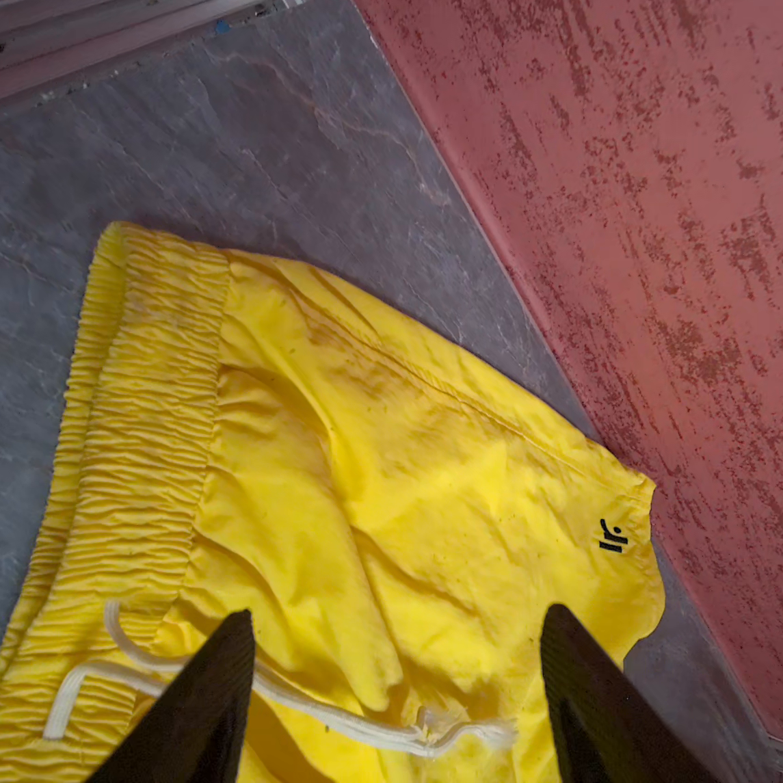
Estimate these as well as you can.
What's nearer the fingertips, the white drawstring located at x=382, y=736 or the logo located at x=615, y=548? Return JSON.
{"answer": "white drawstring"}

